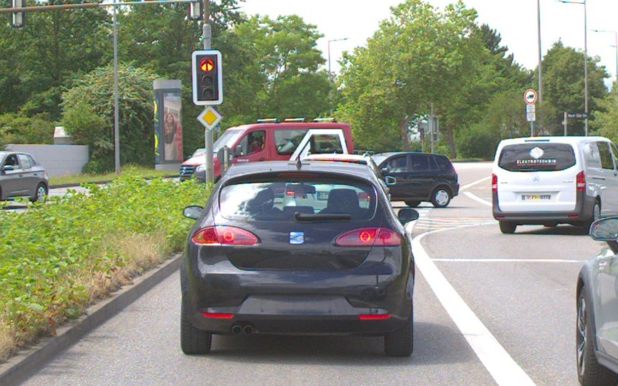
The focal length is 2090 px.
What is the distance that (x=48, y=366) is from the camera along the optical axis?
14.0 meters

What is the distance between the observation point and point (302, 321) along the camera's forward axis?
47.5 ft

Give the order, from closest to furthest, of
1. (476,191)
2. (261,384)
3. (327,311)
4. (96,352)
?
(261,384) < (327,311) < (96,352) < (476,191)

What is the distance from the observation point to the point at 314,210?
15316 mm

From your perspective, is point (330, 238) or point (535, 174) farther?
point (535, 174)

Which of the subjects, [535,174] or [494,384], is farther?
[535,174]

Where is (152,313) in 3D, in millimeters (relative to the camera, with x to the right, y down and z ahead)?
(-1463, 1119, 19624)

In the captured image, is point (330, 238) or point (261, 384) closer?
point (261, 384)

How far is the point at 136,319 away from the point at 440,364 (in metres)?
4.31

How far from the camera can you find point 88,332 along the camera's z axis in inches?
639

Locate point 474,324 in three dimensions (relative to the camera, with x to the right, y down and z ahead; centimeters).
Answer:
(149, 117, 1880)

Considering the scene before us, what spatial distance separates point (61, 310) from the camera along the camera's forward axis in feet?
48.9

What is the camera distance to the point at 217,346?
15.1 metres

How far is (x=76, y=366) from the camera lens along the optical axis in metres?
14.7

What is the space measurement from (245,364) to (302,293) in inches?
35.1

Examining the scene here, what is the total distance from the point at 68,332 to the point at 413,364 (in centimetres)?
261

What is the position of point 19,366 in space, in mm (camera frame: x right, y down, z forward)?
(-1836, 1096, 13310)

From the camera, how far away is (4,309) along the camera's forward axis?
14.5m

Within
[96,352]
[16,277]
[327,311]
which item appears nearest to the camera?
[327,311]

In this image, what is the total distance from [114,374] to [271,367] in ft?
3.88

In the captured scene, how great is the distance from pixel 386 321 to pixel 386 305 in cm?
25

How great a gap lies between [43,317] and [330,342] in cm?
206

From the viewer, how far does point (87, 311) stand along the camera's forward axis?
56.0ft
